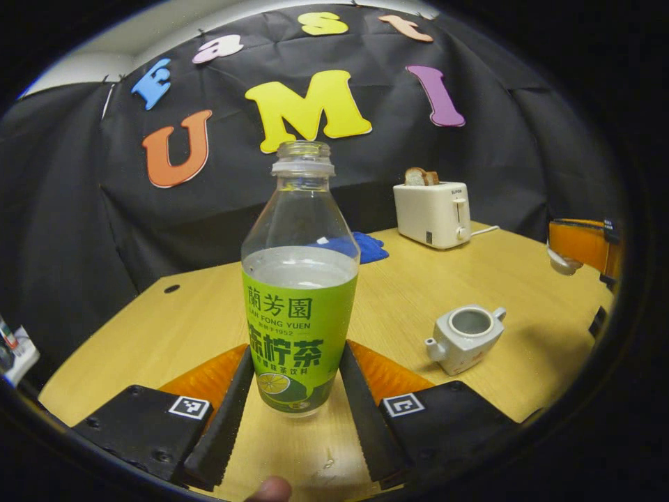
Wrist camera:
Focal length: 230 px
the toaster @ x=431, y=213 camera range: 45.9 cm
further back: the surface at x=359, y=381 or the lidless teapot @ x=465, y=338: the lidless teapot @ x=465, y=338
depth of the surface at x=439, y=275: 37.4 cm
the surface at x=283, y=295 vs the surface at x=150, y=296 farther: the surface at x=150, y=296
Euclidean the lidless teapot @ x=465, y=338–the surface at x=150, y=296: 69.7 cm
